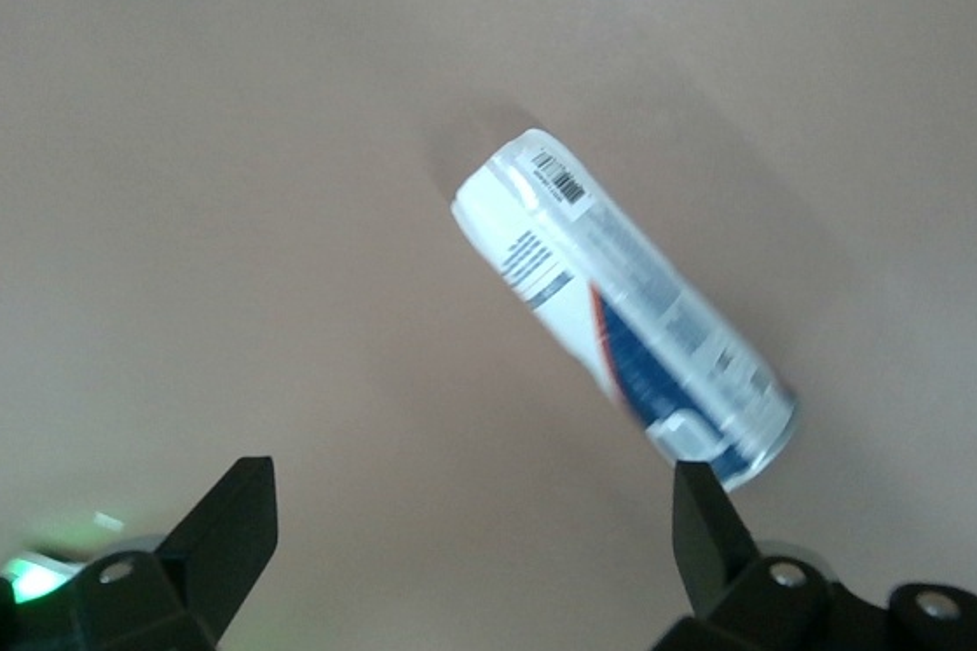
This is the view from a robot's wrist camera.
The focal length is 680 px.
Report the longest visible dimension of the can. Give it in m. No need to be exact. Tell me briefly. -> 0.21 m or so.
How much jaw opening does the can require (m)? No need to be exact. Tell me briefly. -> The can: about 0.07 m.
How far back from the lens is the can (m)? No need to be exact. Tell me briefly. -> Approximately 0.34 m.
